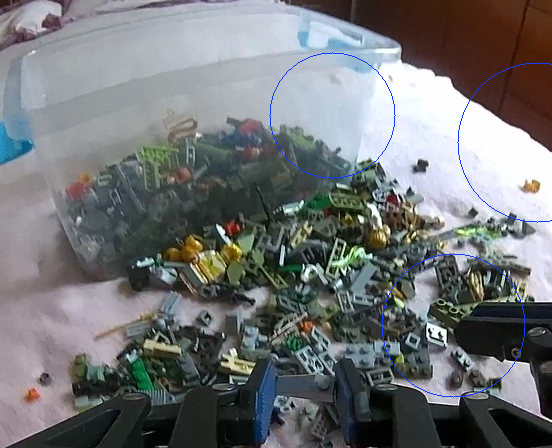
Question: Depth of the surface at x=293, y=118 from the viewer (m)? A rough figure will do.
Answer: 0.28

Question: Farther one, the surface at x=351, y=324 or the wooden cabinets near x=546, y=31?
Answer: wooden cabinets near x=546, y=31

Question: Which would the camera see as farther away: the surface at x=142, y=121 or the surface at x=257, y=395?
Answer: surface at x=142, y=121

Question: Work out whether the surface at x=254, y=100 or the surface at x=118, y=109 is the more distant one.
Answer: surface at x=254, y=100

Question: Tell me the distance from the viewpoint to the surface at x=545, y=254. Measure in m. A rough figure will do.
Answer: 0.30

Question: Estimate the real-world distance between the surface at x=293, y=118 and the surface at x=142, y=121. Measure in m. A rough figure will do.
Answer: 0.11

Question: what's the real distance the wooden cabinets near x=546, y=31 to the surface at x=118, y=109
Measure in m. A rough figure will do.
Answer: 1.36

